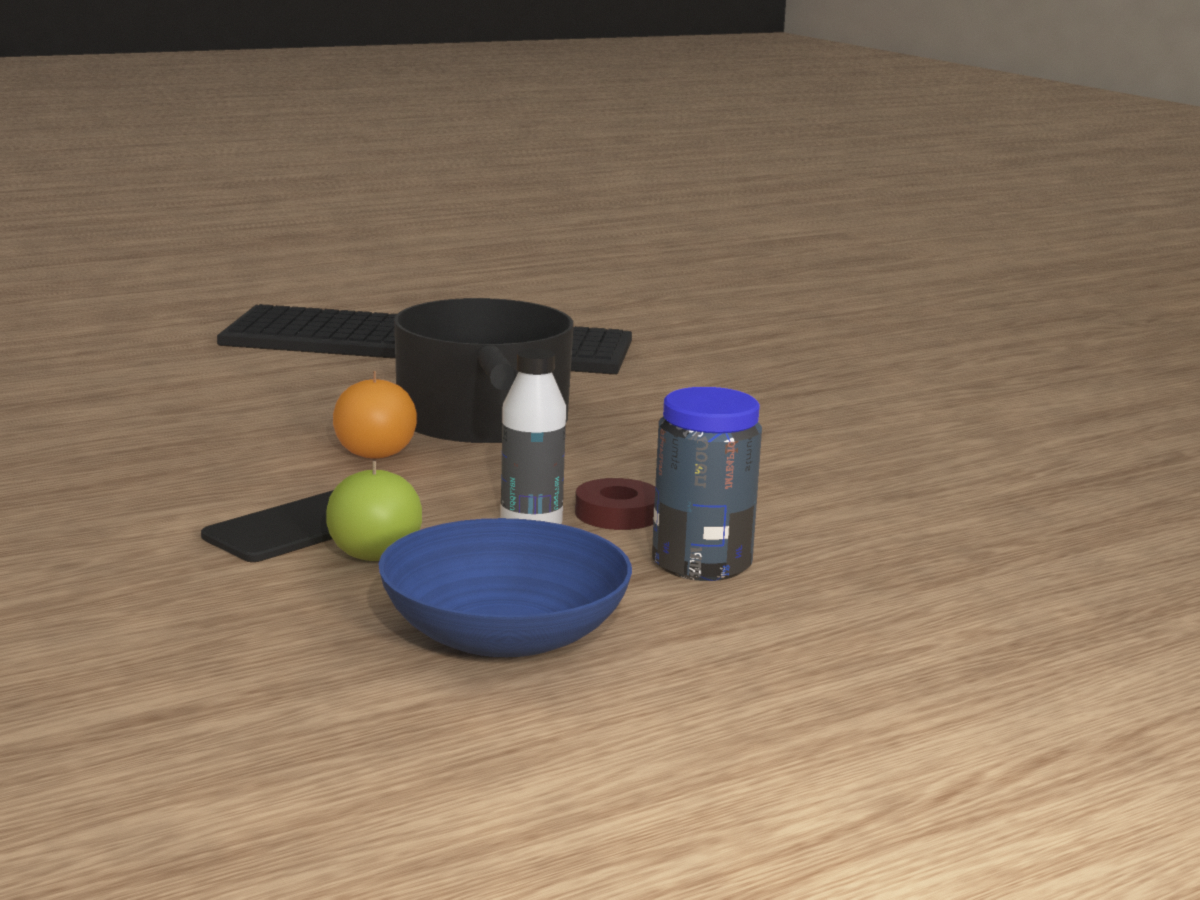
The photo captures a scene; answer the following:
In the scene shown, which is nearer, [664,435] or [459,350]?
[664,435]

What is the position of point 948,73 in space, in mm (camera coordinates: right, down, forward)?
(871, -941, 4441)

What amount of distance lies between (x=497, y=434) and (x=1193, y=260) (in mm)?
1288

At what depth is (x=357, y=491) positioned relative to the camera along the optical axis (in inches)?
52.73

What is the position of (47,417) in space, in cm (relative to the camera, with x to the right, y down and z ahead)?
(-51.7, -3.0, 166.4)

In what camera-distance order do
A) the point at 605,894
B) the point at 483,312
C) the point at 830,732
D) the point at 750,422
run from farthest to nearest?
1. the point at 483,312
2. the point at 750,422
3. the point at 830,732
4. the point at 605,894

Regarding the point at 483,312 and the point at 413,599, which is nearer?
the point at 413,599

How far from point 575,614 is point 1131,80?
134.32 inches

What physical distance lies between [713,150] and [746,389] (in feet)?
4.820

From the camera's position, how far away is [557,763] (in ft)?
3.554

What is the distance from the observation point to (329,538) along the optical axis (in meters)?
1.404

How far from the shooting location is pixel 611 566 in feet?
4.188

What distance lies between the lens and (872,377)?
74.44 inches

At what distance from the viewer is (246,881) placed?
95.1cm

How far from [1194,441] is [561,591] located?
2.462ft

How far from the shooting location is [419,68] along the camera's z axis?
13.613 feet

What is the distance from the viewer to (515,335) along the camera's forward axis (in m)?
1.772
